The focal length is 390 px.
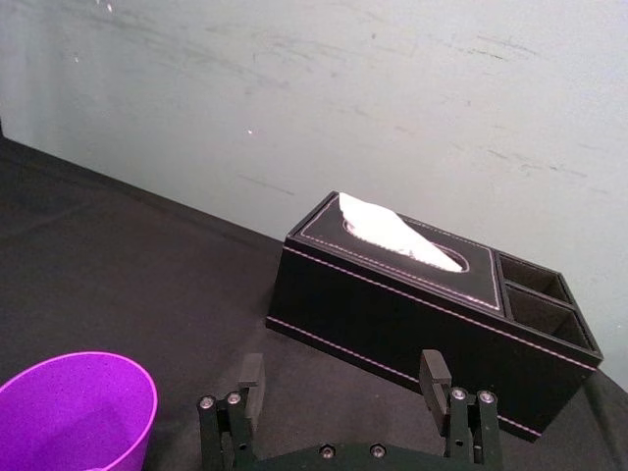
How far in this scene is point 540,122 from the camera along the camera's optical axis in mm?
563

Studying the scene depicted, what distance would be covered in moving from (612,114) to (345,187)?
40.5cm

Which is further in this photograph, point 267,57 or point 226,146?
point 226,146

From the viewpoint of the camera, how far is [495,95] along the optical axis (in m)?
0.567

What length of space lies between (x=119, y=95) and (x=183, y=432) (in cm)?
74.2

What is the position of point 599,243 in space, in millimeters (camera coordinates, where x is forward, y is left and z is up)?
(607, -446, -3)

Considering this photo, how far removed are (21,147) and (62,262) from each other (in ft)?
0.956

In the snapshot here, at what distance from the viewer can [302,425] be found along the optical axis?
27.0 centimetres

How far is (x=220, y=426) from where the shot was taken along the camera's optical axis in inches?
5.83

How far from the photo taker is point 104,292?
0.333 meters

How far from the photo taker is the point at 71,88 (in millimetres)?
802

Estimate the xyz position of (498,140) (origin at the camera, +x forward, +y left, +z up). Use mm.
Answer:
(590, -279, 155)

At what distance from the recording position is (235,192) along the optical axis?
2.552 ft

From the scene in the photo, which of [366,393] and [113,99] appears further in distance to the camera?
[113,99]

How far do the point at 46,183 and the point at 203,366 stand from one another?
13.40 inches

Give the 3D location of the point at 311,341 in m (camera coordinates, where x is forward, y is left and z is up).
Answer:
(0.335, 0.005, -0.087)

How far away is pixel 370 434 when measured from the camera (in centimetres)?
27.7

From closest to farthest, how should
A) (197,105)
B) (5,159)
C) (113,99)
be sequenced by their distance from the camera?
(5,159), (197,105), (113,99)

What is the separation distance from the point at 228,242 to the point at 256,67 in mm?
370

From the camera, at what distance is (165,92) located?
2.420 ft

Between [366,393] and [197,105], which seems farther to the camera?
[197,105]

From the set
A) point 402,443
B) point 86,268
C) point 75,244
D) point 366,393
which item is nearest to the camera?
point 402,443

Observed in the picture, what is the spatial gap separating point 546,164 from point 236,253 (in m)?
0.481
